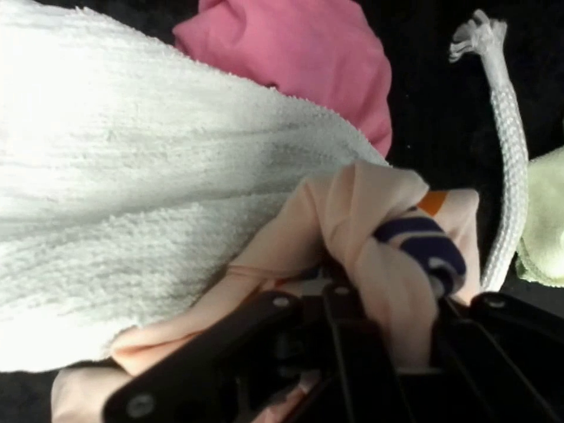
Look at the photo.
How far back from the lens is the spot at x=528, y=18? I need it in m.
Roughly 0.245 m from the viewpoint.
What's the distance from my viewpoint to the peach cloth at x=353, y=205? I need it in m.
It's 0.141 m away.
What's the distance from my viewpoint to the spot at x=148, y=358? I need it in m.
Estimated at 0.159 m.
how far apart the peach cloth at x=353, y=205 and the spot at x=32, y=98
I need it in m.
I get 0.140 m.
